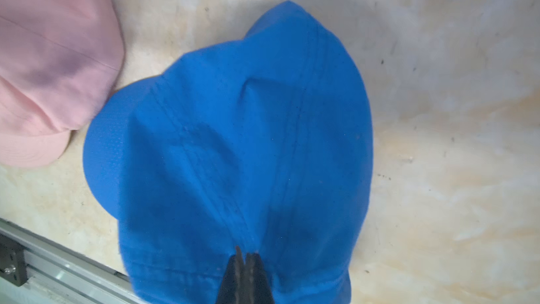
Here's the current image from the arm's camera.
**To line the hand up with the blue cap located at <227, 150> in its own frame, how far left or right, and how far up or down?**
9 millimetres left / 33 millimetres up

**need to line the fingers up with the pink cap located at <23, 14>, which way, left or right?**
left

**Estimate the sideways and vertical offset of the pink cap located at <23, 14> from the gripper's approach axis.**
151 millimetres left / 88 millimetres up

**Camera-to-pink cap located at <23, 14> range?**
~149 millimetres

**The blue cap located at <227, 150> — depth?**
~107 millimetres

